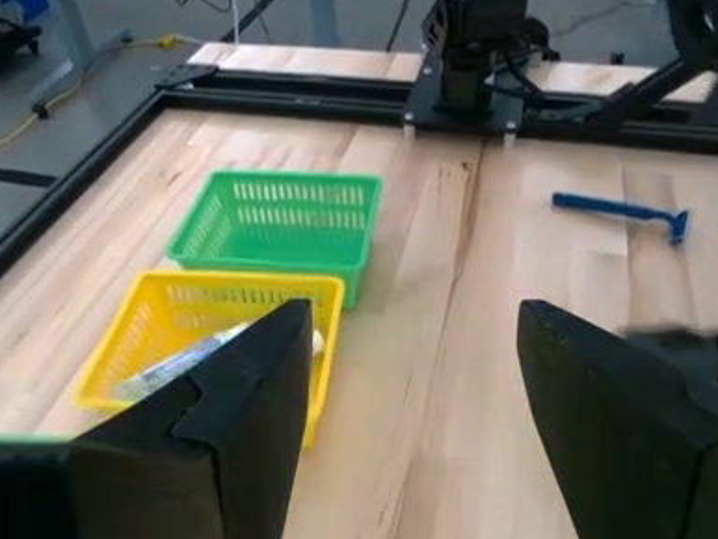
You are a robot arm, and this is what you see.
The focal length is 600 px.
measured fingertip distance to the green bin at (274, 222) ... 44.5 cm
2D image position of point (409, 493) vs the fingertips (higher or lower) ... lower
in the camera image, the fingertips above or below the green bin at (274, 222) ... below
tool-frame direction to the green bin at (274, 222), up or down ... down
